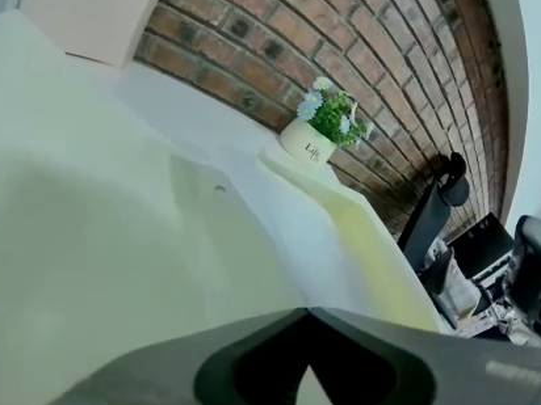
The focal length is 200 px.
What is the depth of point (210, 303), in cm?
13.0
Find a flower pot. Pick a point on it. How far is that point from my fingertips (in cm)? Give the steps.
Where the fingertips would meet: pixel (314, 298), depth ≈ 11.0 cm
Flower pot: pixel (301, 139), depth ≈ 40.8 cm
Ahead = object depth - fingertip depth = 40.8 - 11.0 = 29.8 cm
Right of the fingertips ≈ -0.7 cm
Down from the fingertips ≈ -19.9 cm
Straight-line distance = √(ahead² + right² + down²) = √(29.8² + (-0.7)² + (-19.9)²) = 35.8 cm
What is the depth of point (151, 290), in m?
0.107
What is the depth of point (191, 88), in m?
0.330
